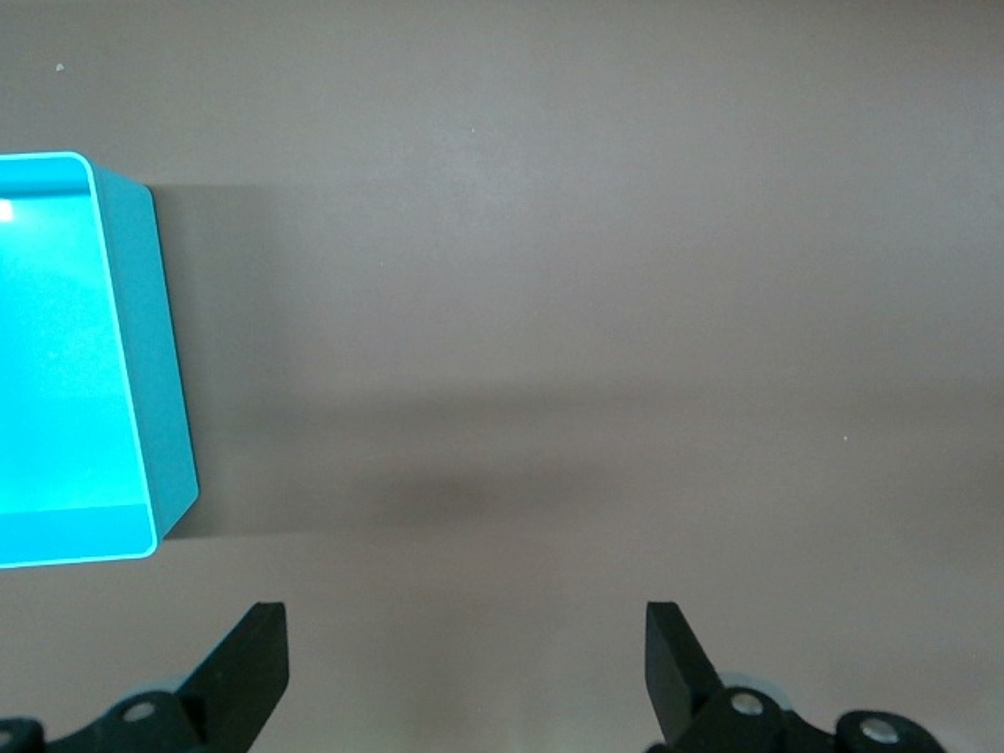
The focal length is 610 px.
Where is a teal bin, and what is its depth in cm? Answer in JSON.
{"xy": [96, 446], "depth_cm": 58.6}
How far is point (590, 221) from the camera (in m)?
0.57
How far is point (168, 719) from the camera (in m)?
0.10
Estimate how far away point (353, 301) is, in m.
0.57
